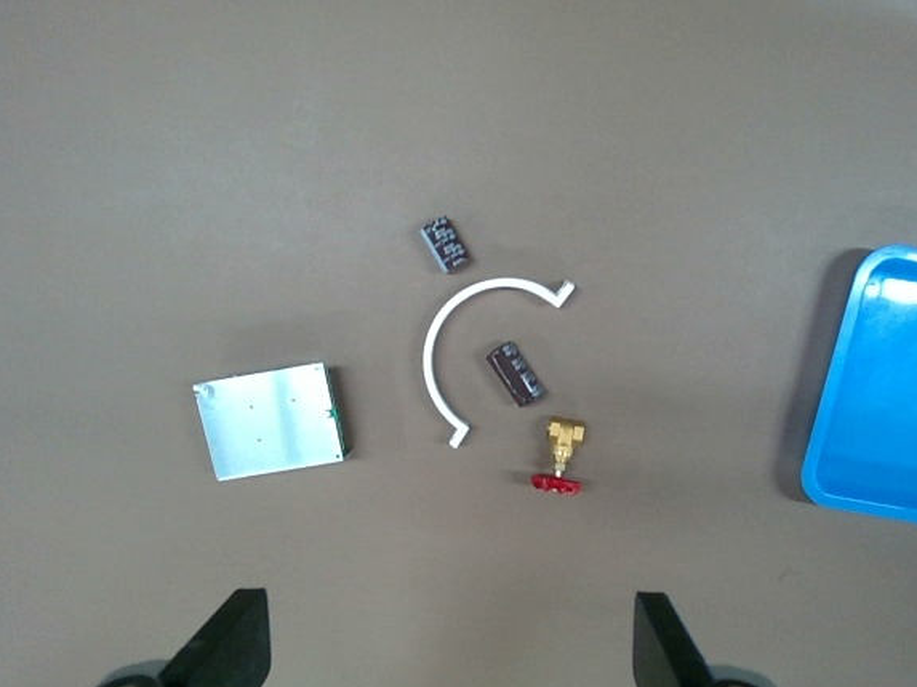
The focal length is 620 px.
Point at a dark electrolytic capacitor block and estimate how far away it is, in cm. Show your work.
Pixel: (504, 359)
Opposite edges: (497, 347), (534, 401)
Span in pixels = sqrt((534 - 497)^2 + (401 - 347)^2) = 65 px
True span ≈ 6.4 cm
Distance = focal length * true span / span in pixels = 620 * 6.4 / 65 = 61.0 cm
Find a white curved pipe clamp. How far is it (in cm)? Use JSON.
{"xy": [519, 284], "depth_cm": 60.1}
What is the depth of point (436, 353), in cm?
62.9
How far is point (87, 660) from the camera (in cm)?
68.6
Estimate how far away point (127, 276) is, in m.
0.614
